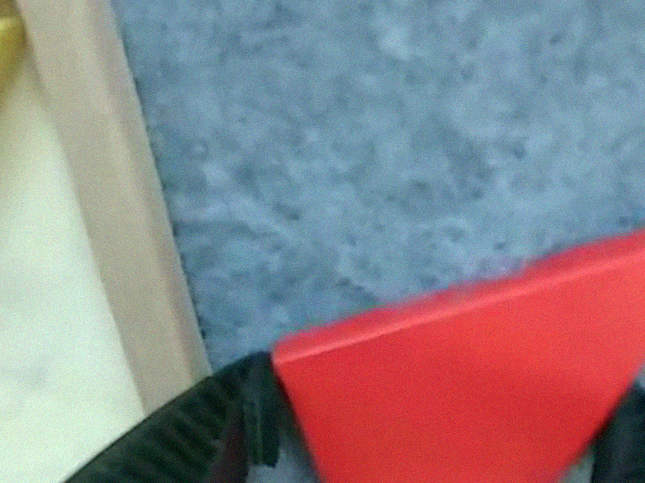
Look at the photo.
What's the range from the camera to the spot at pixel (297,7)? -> 9.7 cm
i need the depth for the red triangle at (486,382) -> 10.5 cm
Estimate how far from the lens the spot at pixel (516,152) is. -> 10.1 cm
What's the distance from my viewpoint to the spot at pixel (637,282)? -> 9.8 cm
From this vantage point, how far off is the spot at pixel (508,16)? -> 9.4 cm
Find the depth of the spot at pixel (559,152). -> 10.0 cm
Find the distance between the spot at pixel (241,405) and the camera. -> 10.5 cm
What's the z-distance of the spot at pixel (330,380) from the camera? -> 10.8 cm
